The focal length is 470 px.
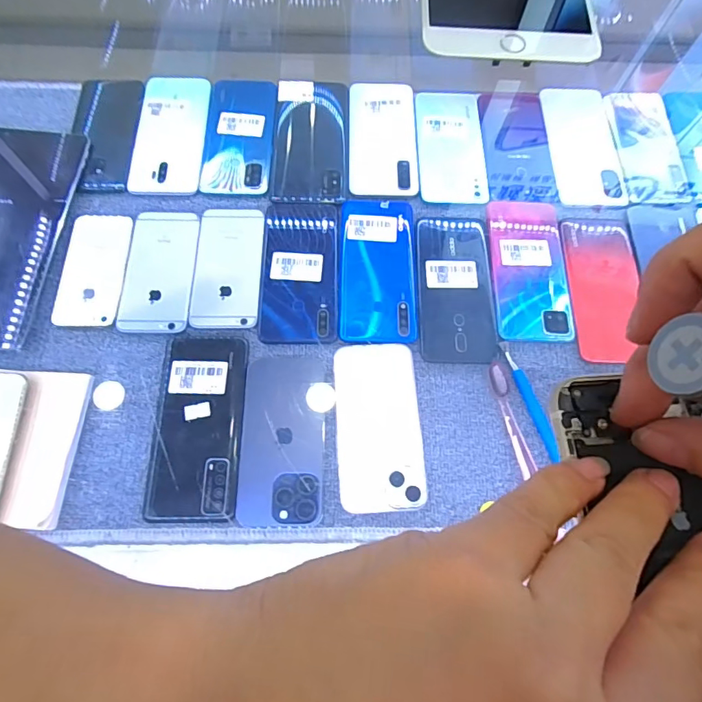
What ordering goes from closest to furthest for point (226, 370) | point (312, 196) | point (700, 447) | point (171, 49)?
1. point (700, 447)
2. point (226, 370)
3. point (312, 196)
4. point (171, 49)

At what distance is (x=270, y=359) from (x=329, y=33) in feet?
1.40

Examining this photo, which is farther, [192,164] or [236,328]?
[192,164]

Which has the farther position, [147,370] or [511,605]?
[147,370]

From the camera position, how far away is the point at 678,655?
0.09 meters

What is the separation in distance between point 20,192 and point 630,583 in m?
0.95

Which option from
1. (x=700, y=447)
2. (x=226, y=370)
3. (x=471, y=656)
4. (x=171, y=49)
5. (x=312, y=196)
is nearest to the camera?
(x=471, y=656)

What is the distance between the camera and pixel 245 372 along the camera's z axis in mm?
429

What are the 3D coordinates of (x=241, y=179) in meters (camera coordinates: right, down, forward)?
(-0.118, -0.186, 0.505)

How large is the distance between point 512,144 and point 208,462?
467mm

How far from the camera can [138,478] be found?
39.8cm

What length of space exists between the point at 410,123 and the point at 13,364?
0.48 m

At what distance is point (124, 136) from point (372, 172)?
0.919 ft

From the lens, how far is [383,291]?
46.1 centimetres

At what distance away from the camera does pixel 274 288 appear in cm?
45.9

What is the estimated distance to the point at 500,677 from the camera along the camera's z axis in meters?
0.07

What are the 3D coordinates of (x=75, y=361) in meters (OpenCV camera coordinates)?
(-0.258, 0.009, 0.435)

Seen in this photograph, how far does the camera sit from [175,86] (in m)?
0.55

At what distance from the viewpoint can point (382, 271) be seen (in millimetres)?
470

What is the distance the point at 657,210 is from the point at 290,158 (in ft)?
1.32

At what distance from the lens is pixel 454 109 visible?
54.2 cm

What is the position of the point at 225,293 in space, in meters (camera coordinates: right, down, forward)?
(-0.123, -0.056, 0.457)
